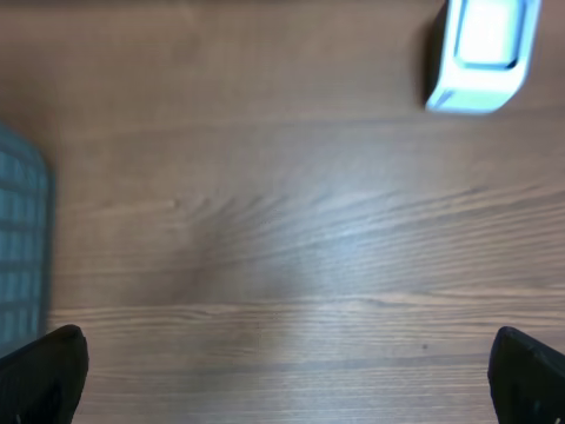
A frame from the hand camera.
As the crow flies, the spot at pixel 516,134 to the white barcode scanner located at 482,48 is thirteen centimetres.
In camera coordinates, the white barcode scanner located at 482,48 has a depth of forty centimetres.
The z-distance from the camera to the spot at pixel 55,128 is forty-six centimetres.
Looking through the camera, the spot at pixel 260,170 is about forty-six centimetres away.
